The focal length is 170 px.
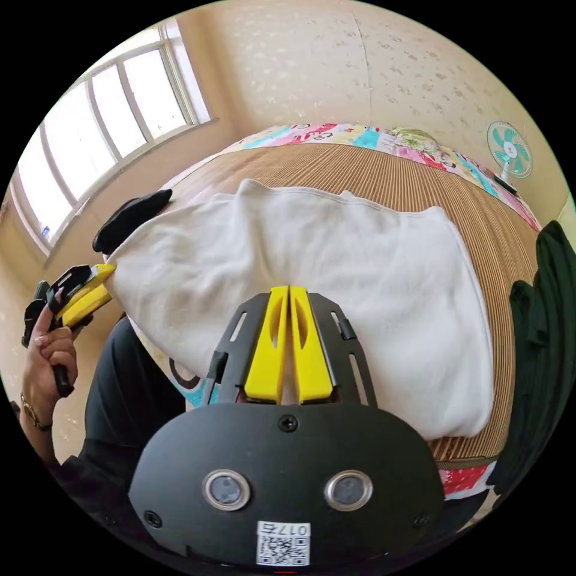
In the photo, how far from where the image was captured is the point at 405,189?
10.84 inches

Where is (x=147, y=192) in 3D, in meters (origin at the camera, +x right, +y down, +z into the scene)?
(-0.995, -0.738, 0.854)

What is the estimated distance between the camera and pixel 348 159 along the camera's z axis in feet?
1.30

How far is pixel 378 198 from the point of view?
0.878 feet

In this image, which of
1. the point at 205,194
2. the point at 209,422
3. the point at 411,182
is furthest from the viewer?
the point at 205,194

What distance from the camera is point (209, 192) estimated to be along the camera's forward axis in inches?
17.22

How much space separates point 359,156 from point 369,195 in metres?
0.30

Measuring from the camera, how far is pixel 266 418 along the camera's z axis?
0.05m

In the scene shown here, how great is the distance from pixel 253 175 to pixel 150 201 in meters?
0.39

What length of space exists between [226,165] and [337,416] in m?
0.82

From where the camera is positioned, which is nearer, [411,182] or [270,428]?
[270,428]

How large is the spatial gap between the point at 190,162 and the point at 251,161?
982 mm

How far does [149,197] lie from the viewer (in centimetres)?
43.1

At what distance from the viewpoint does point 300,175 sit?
1.201 ft

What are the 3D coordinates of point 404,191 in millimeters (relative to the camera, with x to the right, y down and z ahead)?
(267, -227, 276)

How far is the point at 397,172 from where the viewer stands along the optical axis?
32.9 cm

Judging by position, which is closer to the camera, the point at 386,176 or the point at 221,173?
the point at 386,176
